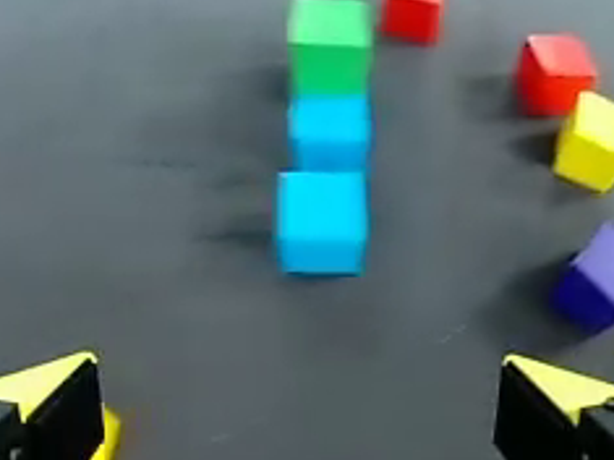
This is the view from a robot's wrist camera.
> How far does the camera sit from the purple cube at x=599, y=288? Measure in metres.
Roughly 0.18 meters.
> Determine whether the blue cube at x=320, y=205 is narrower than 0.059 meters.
Yes.
